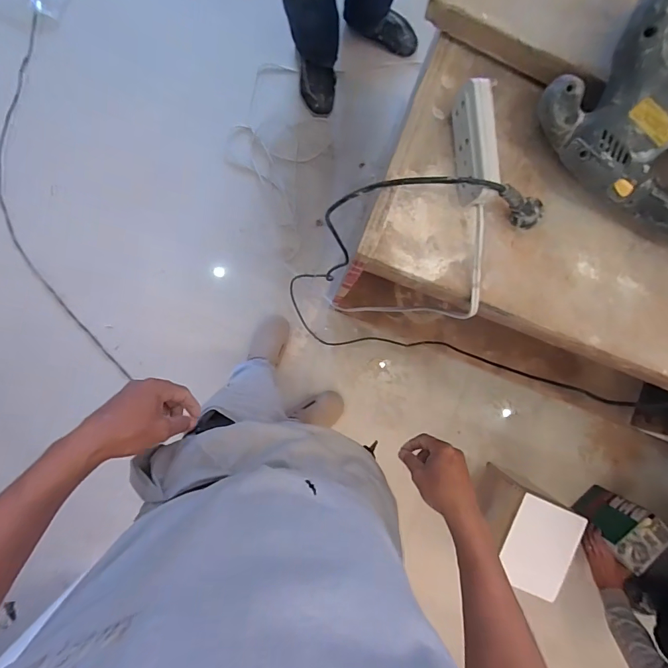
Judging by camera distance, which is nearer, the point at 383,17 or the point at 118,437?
the point at 118,437

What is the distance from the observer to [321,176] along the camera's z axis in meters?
1.268

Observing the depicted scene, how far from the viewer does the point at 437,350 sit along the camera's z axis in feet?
4.300

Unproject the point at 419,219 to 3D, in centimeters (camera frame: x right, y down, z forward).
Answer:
(9.5, -12.9, 45.3)

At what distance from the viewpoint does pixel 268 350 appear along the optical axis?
48.43 inches

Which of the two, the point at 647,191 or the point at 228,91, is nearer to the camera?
the point at 647,191

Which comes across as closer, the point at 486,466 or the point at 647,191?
the point at 647,191

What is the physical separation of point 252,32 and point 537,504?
1.695 m

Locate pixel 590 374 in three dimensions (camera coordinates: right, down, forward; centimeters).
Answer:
(74.3, 11.6, 117.4)

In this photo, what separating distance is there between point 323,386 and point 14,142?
1193 millimetres

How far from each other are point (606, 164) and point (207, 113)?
1466mm

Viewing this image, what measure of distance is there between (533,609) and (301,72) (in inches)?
81.63

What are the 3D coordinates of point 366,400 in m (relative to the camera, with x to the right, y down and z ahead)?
(0.106, 0.215, 1.306)

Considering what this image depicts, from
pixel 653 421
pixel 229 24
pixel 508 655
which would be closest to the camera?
pixel 508 655

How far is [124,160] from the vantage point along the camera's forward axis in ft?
4.359

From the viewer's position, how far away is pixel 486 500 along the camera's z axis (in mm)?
1352

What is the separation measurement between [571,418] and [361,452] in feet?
3.449

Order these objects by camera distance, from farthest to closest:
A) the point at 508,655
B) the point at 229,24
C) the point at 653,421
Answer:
1. the point at 229,24
2. the point at 653,421
3. the point at 508,655

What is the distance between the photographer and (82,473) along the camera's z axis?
0.358 metres

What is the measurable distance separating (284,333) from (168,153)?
769 mm

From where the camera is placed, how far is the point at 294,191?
1269 mm

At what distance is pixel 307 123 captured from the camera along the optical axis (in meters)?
1.256

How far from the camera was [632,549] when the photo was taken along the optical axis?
1093 mm
